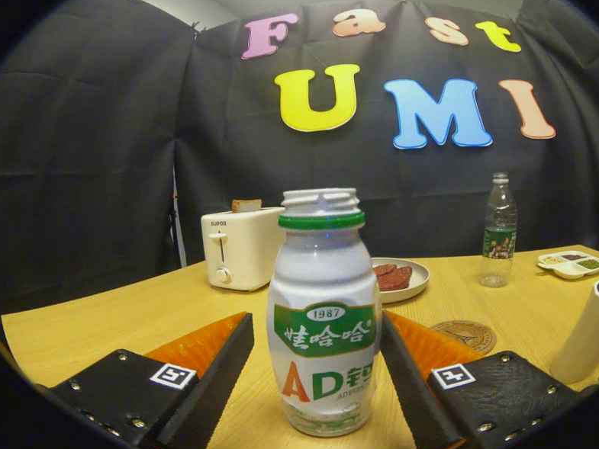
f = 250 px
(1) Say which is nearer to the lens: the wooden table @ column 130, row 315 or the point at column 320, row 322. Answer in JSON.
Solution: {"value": "point at column 320, row 322"}
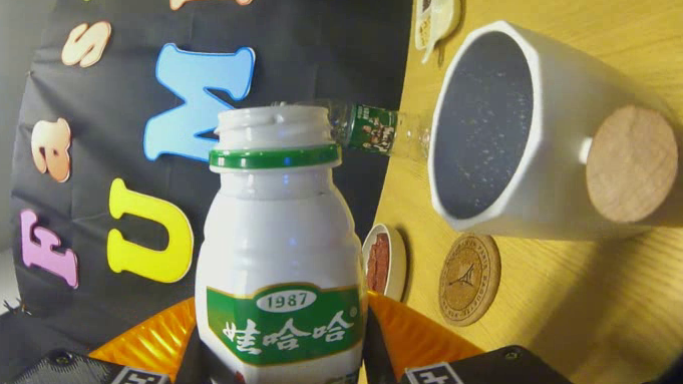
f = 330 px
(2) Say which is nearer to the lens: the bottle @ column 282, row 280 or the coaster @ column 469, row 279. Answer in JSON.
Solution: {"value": "bottle"}
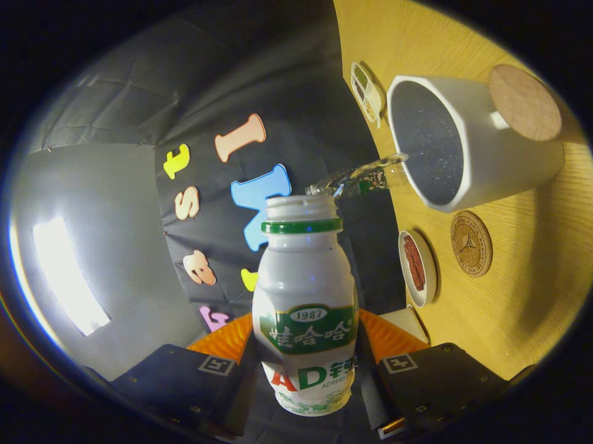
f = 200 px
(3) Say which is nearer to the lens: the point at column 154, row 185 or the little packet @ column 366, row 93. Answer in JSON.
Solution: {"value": "little packet @ column 366, row 93"}
